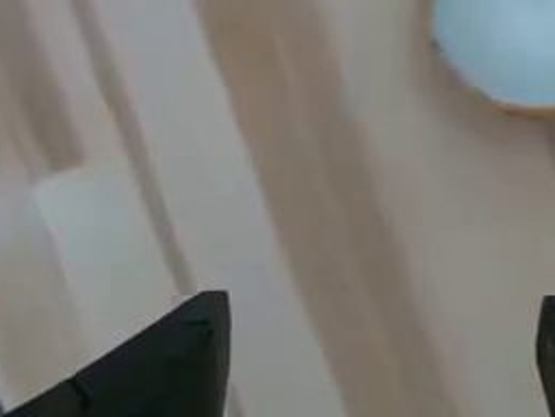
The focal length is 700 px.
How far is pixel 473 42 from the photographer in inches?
6.98

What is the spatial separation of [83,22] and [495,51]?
0.14m

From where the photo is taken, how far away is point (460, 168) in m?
0.21

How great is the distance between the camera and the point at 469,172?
0.21 meters

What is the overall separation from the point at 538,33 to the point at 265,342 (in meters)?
0.14

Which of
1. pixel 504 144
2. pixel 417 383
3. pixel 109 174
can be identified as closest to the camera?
pixel 504 144

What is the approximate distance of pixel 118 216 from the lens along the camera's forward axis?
25.9 cm

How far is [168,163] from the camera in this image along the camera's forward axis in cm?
24.8

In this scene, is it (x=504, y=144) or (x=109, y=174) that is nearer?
(x=504, y=144)

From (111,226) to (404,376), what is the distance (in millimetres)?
117

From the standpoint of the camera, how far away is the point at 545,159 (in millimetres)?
205

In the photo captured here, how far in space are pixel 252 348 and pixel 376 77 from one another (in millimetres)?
103

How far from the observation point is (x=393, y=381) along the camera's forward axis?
0.768ft

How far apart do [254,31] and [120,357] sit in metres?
0.16

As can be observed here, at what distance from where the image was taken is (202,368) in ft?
0.29

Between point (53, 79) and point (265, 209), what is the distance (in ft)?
0.30

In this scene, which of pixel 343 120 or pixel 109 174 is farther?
pixel 109 174

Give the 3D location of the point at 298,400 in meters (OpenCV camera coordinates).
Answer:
(0.008, 0.067, 0.247)

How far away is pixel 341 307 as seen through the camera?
23.6cm

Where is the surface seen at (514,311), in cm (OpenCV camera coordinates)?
(7.4, 3.2, 21.6)

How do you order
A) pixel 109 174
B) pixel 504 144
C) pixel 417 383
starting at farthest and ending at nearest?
1. pixel 109 174
2. pixel 417 383
3. pixel 504 144

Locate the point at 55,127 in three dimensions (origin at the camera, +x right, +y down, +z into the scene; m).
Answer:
(-0.080, -0.030, 0.261)

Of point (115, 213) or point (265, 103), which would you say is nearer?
point (265, 103)
